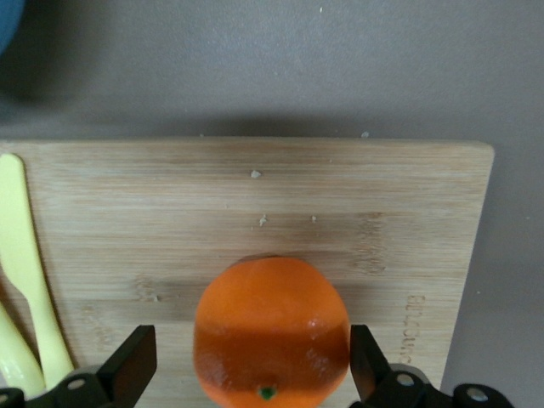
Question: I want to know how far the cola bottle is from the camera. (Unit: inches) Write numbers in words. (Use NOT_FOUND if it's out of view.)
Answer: NOT_FOUND

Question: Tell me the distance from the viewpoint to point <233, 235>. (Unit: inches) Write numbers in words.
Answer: Seven inches

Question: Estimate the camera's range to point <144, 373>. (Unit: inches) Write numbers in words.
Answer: Five inches

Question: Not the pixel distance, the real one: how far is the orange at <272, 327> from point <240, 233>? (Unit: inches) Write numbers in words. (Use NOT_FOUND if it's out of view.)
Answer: Two inches

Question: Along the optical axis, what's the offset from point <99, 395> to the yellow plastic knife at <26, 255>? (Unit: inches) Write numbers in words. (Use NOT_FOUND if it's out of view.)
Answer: Three inches

